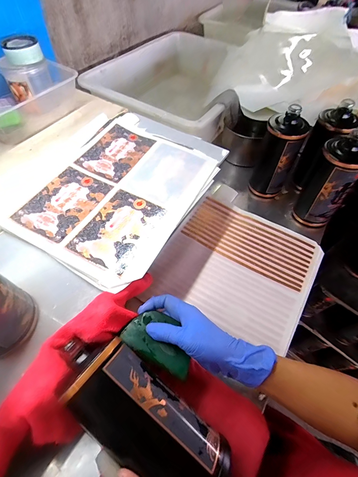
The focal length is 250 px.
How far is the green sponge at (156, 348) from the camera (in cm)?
30.8
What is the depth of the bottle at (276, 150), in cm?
54.0
